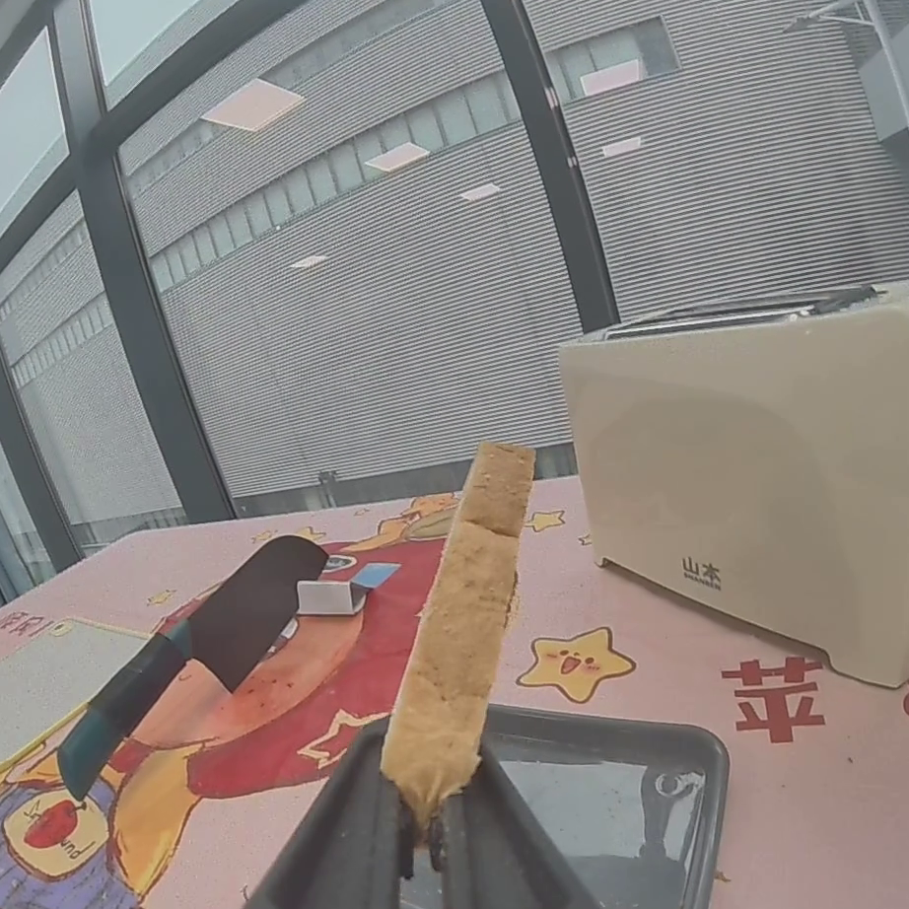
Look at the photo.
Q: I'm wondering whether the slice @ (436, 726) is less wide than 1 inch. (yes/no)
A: Yes.
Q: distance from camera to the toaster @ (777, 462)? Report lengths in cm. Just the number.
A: 19.7
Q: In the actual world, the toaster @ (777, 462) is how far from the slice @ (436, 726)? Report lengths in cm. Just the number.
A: 20.1
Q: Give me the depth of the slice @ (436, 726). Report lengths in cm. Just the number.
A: 7.1
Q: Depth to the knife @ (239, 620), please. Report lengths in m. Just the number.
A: 0.348
